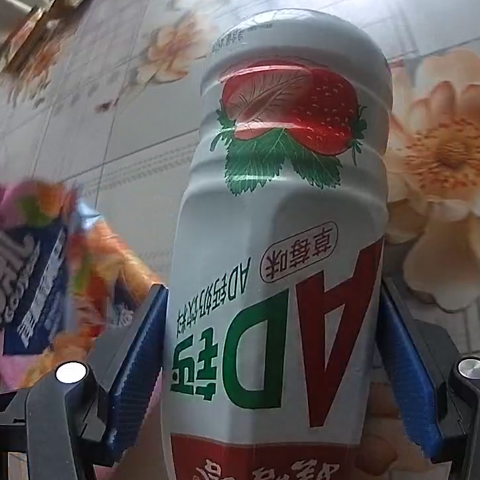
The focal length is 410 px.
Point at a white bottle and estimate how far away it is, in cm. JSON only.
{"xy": [277, 253], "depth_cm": 8.6}
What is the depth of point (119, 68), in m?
0.283
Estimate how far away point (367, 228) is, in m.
0.096
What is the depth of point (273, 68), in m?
0.104
